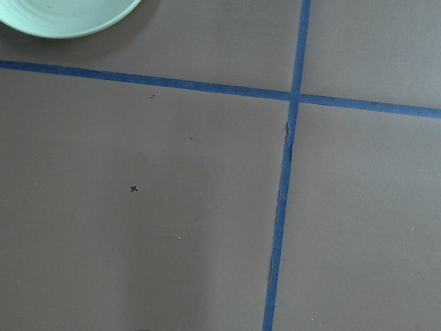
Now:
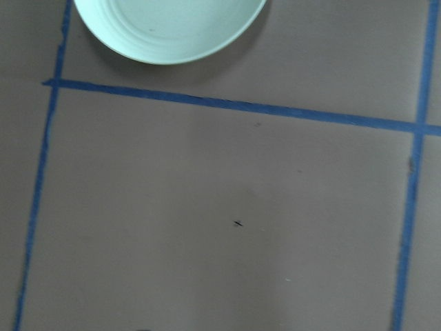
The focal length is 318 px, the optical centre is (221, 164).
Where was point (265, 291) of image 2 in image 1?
[162, 250]
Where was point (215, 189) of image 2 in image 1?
[113, 157]
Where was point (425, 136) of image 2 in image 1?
[299, 103]
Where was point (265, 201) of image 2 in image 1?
[161, 167]
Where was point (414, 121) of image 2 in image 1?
[290, 90]
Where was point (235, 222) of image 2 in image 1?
[131, 187]
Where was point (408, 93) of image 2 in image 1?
[284, 66]
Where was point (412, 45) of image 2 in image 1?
[287, 24]
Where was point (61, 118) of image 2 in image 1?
out of view
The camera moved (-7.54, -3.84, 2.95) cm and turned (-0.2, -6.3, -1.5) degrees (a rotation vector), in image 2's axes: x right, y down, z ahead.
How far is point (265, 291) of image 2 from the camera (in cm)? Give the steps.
Match in image 1: (162, 250)
Lens distortion: small
With the camera's turn undone = (162, 250) rotated by (0.2, 6.3, 1.5) degrees = (195, 246)
Parallax in x = 195 - 265 = -70 px
Pixels from centre = 195 - 221 = -26 px
Depth = (focal length × move right - pixels from centre × move ahead) / parallax = (318 × (-7.54) - (-26) × 2.95) / (-70) = (-2397.72 - (-76.7)) / (-70) = -2321.02 / (-70) = 33.2 cm
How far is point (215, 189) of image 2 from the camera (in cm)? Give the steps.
Match in image 1: (113, 157)
Lens distortion: small
With the camera's turn undone = (113, 157) rotated by (0.2, 6.3, 1.5) degrees = (151, 154)
Parallax in x = 151 - 215 = -64 px
Pixels from centre = 151 - 221 = -70 px
Depth = (focal length × move right - pixels from centre × move ahead) / parallax = (318 × (-7.54) - (-70) × 2.95) / (-64) = (-2397.72 - (-206.5)) / (-64) = -2191.22 / (-64) = 34.2 cm
